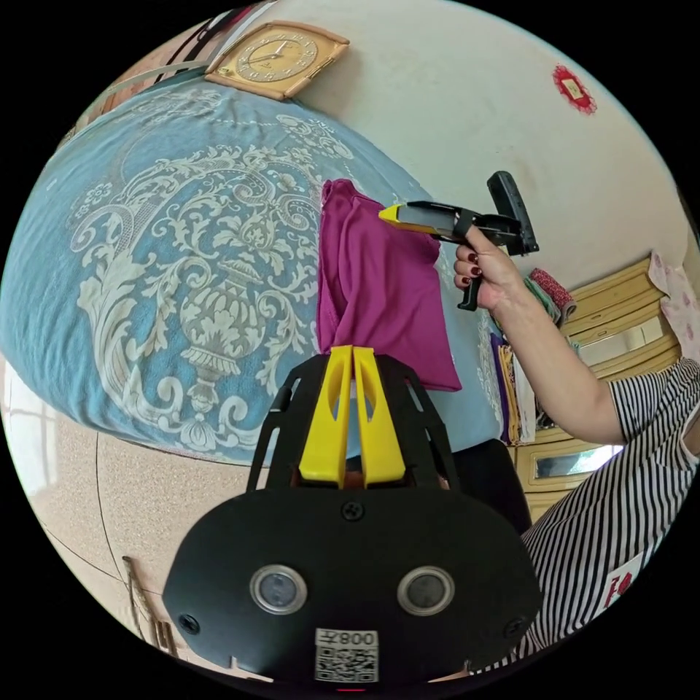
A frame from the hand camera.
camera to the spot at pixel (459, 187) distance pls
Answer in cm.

Close to 83.3 centimeters.

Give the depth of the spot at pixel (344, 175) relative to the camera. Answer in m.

Looks like 0.408 meters.

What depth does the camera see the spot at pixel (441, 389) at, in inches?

Roughly 15.7 inches from the viewpoint.

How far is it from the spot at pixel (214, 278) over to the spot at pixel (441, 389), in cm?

Somewhere around 42.5 centimeters.

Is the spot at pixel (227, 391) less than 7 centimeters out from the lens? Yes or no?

no

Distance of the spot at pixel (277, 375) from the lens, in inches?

Somewhere near 7.9 inches.

